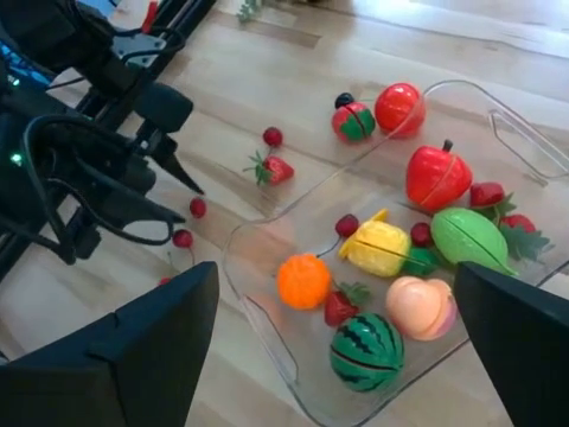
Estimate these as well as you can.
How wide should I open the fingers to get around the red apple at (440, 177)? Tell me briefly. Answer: Looks like 0.058 metres.
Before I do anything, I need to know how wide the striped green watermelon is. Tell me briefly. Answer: The striped green watermelon: about 0.059 metres.
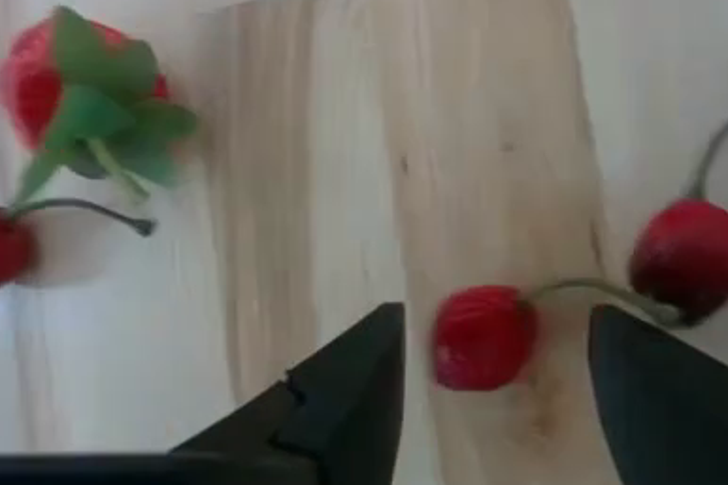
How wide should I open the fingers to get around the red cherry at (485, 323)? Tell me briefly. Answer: Looks like 0.020 metres.
